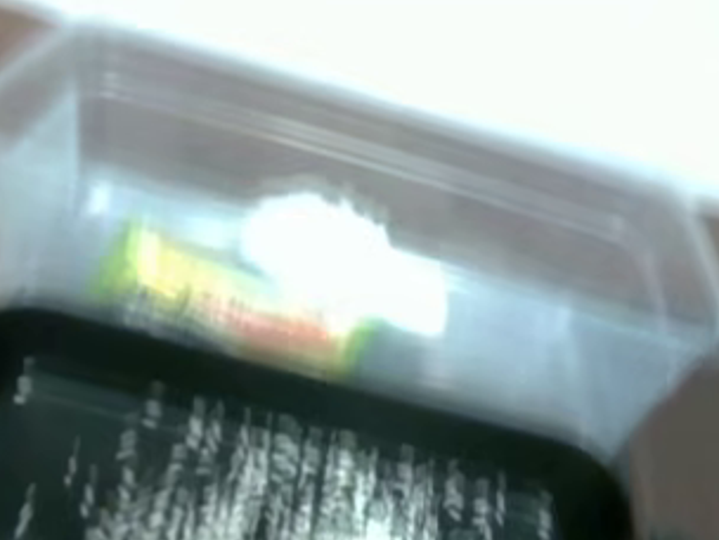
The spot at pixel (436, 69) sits 24 inches from the camera.
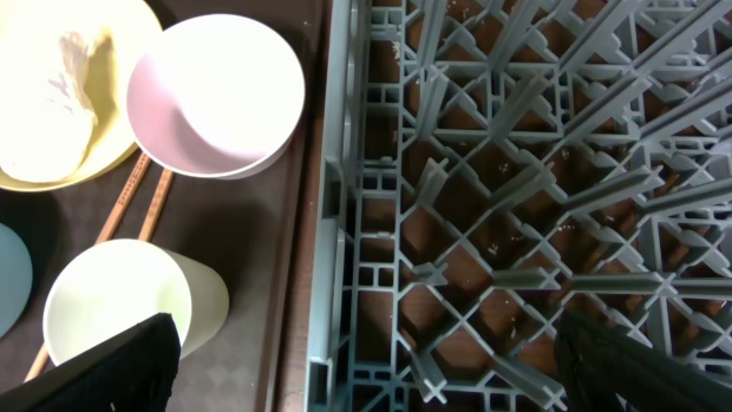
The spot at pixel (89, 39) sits 12 inches from the camera.
